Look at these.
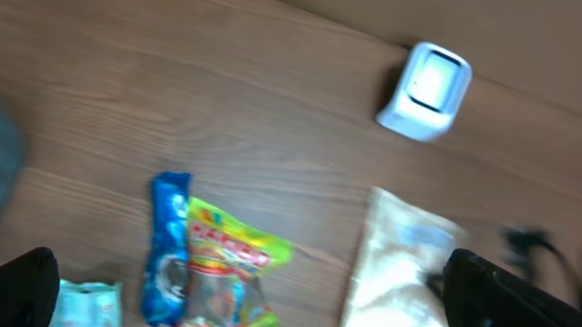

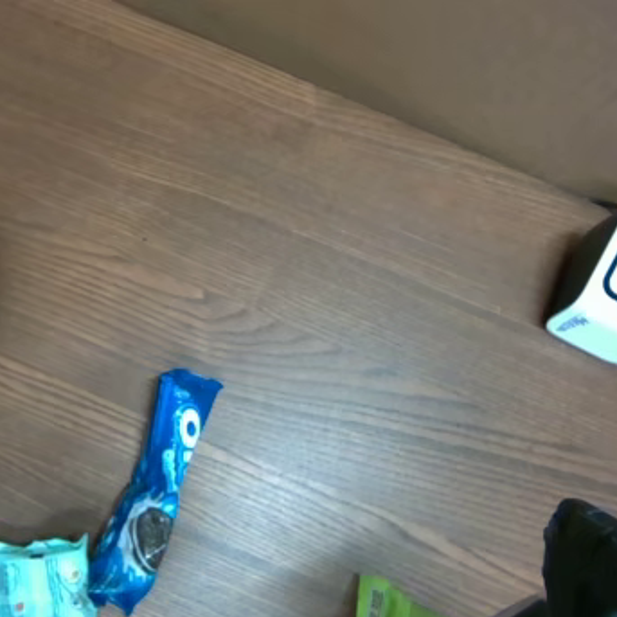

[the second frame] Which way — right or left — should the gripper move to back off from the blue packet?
right

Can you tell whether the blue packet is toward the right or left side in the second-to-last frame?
left

